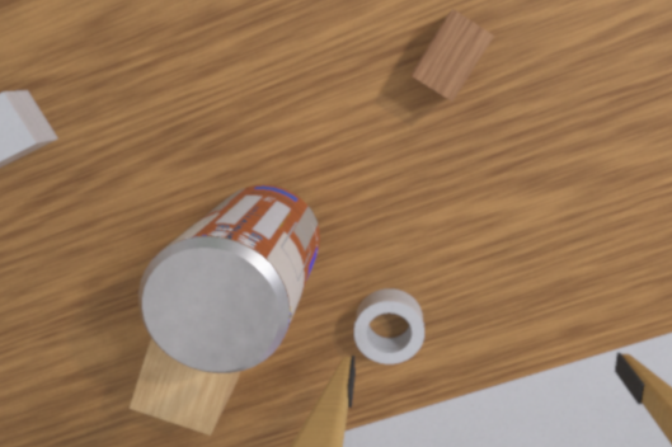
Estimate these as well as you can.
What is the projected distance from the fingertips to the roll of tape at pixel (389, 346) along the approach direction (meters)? The approach depth from the fingertips to the roll of tape at pixel (389, 346) is about 0.143 m.
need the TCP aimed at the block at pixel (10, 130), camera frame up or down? To point straight at the block at pixel (10, 130), the robot's hand shifts in its camera picture up.
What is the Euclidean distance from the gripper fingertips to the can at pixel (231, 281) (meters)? Measured at the fingertips, my distance to the can at pixel (231, 281) is 0.120 m.
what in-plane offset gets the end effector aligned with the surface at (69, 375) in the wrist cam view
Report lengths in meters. Aligning the claw with the surface at (69, 375) in the gripper's own frame takes 0.284 m left and 0.124 m down.
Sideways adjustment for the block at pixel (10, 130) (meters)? Measured sideways from the fingers, the position of the block at pixel (10, 130) is 0.275 m left.
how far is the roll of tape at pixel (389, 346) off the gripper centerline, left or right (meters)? Taken left-right from the claw, the roll of tape at pixel (389, 346) is located 0.037 m left.
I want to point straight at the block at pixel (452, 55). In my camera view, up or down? In the camera picture, the jaws need to travel toward the block at pixel (452, 55) by going up.
